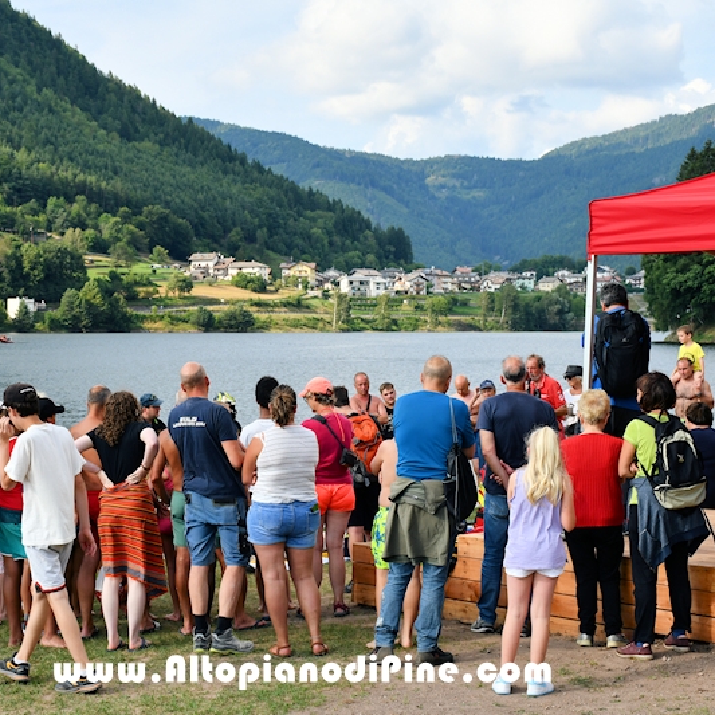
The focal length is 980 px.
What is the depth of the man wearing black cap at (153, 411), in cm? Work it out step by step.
Opposite edges: (149, 393), (157, 435)
Real size ≈ 32.0 cm
Apparent size = √((157 − 149)² + (435 − 393)²) = 43 px
Distance = focal length × real size / apparent size = 980 × 32.0 / 43 = 729.3 cm
